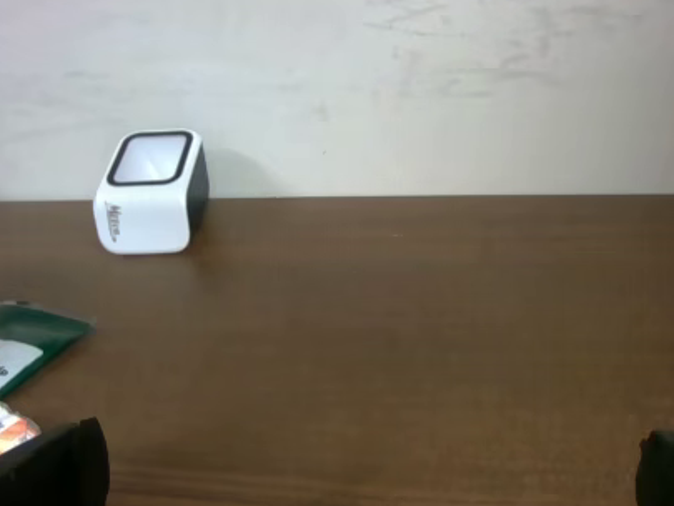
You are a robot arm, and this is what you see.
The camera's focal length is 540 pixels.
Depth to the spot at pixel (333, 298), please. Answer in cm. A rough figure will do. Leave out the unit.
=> 45
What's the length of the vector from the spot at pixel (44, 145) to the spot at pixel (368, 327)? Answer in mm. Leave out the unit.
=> 471
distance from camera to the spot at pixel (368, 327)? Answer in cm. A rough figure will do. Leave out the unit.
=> 41
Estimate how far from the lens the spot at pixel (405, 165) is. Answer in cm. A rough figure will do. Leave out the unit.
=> 61
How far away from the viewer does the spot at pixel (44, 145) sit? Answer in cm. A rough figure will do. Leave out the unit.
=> 64
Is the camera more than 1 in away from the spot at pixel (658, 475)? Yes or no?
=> yes
